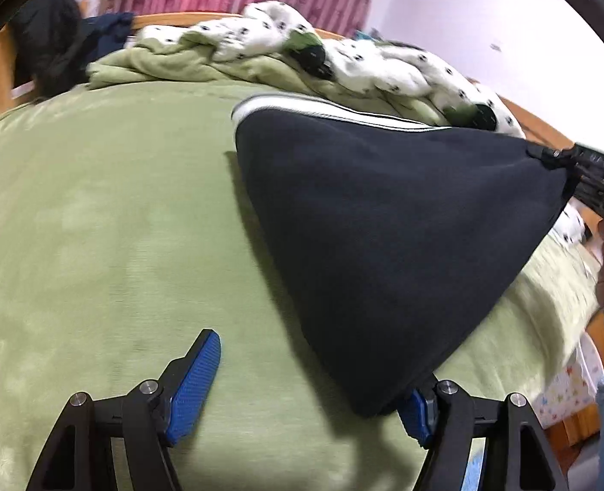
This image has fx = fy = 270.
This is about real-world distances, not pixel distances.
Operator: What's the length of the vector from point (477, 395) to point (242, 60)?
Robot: About 86.4 cm, straight-line.
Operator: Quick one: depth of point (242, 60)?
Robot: Looks like 62.3 cm.
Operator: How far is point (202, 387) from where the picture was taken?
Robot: That's 8.6 cm.
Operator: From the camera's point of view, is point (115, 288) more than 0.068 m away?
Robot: yep
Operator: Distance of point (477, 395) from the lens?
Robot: That's 13.1 cm.
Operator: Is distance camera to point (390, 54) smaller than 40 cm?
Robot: nope
